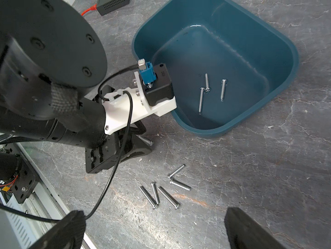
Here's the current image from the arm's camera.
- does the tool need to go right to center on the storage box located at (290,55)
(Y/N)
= Y
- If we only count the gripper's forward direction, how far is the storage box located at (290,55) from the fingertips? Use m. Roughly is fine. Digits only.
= 0.14
